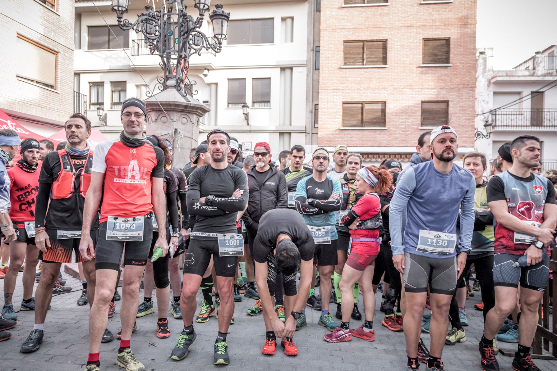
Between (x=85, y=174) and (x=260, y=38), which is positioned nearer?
(x=85, y=174)

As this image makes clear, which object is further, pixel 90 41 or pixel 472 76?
pixel 90 41

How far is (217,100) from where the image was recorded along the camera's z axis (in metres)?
22.6

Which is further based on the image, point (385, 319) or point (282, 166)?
point (282, 166)

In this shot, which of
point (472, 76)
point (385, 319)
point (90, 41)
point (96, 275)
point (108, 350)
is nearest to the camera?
point (96, 275)

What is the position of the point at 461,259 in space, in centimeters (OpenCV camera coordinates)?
(175, 71, 370)

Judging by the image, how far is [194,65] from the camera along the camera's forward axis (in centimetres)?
2217

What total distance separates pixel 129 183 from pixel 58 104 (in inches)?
556

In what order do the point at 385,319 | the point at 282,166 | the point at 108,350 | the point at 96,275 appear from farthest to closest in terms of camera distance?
the point at 282,166 → the point at 385,319 → the point at 108,350 → the point at 96,275

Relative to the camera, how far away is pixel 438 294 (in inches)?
140

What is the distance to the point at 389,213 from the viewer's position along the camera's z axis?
3861 mm

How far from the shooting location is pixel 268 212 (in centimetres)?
414

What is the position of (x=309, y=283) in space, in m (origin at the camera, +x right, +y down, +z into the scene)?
(0.32, 1.01, 4.00)

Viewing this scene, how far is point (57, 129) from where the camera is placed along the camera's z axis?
14.9 m

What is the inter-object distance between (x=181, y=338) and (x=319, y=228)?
2.17 meters

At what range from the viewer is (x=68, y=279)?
7.04 metres

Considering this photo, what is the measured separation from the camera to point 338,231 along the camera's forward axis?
5.61m

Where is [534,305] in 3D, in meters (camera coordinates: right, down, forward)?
(2.54, 1.19, 3.85)

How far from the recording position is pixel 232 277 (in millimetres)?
3984

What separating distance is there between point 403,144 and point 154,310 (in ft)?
58.6

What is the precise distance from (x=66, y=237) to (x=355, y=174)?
4096mm

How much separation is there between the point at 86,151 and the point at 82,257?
1.28 m

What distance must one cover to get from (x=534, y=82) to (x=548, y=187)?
27.3m
